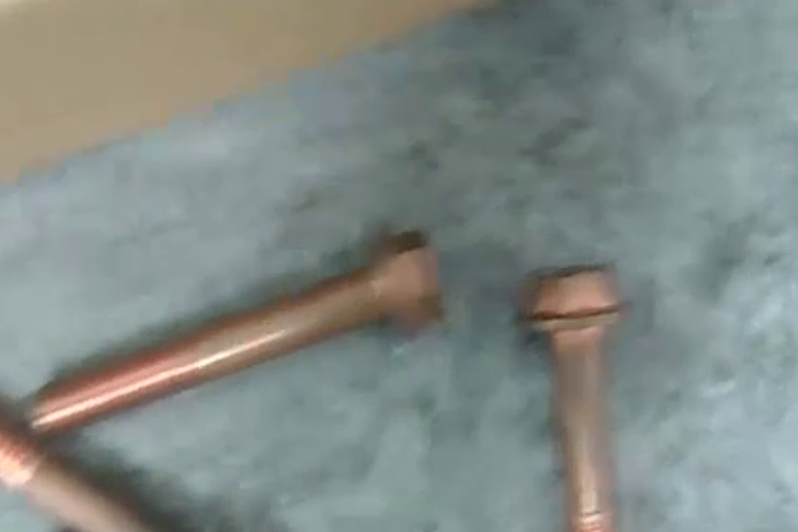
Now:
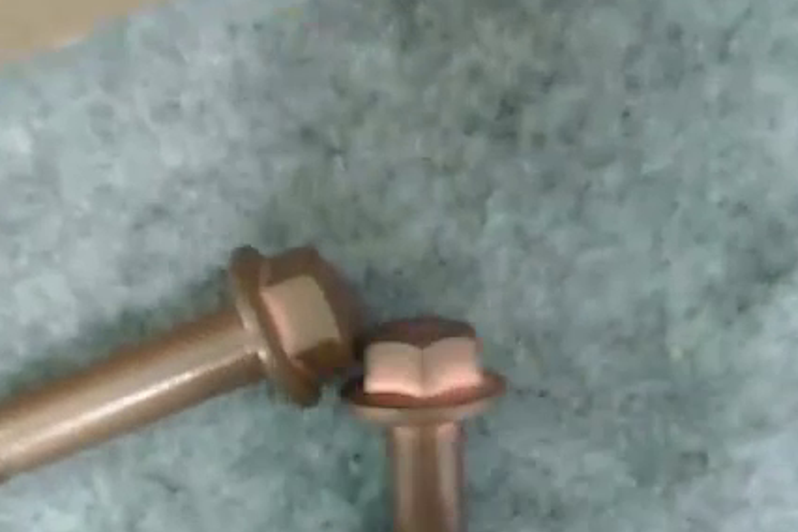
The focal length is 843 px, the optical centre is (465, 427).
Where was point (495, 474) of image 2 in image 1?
[526, 404]
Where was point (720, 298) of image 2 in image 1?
[692, 280]
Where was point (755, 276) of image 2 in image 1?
[718, 264]
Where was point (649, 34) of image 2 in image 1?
[646, 96]
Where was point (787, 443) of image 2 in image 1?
[739, 386]
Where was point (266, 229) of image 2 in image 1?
[377, 219]
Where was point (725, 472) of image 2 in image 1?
[694, 408]
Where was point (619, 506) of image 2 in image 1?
[617, 432]
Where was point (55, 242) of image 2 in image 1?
[229, 221]
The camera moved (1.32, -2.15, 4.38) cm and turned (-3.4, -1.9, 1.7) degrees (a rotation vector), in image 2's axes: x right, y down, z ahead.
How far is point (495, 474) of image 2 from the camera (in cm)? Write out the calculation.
Same point in image 1: (526, 404)
Lens distortion: small
With the camera's turn undone = (526, 404) rotated by (3.4, 1.9, -1.7) degrees = (553, 351)
Shift in y = 351 - 474 = -123 px
Pixels from centre = 351 - 427 = -76 px
Depth = (focal length * move down - pixels from centre * move ahead) / shift = (843 * (-2.15) - (-76) * 4.38) / (-123) = (-1812.45 - (-332.88)) / (-123) = -1479.57 / (-123) = 12.0 cm
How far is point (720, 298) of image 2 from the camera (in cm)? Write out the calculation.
Same point in image 1: (692, 280)
Lens distortion: small
With the camera's turn undone = (692, 280) rotated by (3.4, 1.9, -1.7) degrees = (720, 219)
Shift in y = 219 - 298 = -79 px
Pixels from centre = 219 - 427 = -208 px
Depth = (focal length * move down - pixels from centre * move ahead) / shift = (843 * (-2.15) - (-208) * 4.38) / (-79) = (-1812.45 - (-911.04)) / (-79) = -901.41 / (-79) = 11.4 cm
